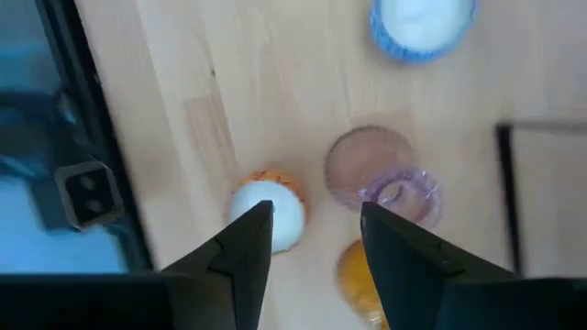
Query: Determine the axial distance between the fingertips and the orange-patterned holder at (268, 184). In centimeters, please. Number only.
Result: 9.4
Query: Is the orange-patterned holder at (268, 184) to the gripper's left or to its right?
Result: left
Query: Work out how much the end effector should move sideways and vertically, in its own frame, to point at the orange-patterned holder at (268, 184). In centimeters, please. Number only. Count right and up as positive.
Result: [-2.8, -3.0]
